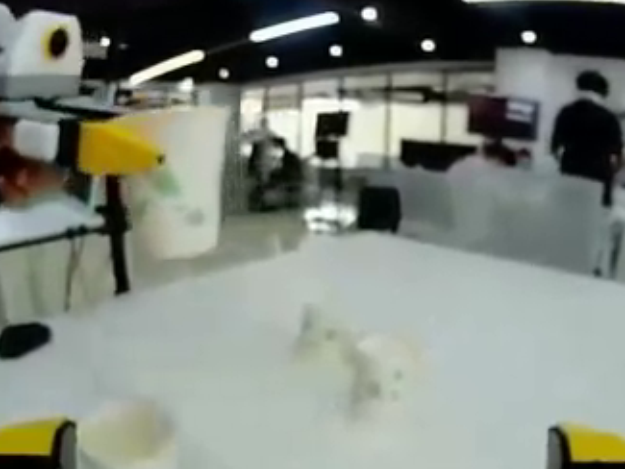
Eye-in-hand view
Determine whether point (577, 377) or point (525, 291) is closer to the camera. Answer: point (577, 377)
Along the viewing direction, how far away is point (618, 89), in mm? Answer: 3618
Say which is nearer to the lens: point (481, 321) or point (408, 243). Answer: point (481, 321)
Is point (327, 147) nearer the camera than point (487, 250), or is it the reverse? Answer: point (487, 250)
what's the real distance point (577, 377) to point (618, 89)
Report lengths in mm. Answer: 4958
